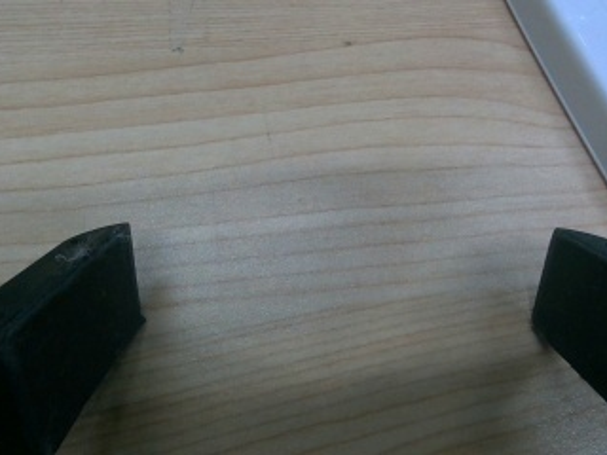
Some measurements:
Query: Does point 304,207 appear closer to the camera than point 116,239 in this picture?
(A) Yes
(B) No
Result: B
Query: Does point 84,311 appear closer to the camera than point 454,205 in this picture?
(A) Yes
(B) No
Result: A
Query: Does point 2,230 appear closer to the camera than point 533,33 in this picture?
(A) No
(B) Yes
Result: B
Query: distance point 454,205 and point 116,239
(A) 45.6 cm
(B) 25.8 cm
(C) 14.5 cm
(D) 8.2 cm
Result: D
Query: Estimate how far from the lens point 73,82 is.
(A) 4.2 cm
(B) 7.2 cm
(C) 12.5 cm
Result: C
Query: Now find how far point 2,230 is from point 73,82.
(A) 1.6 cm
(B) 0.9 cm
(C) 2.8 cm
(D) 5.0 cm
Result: D
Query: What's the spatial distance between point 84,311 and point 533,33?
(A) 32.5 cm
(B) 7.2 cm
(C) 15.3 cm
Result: C
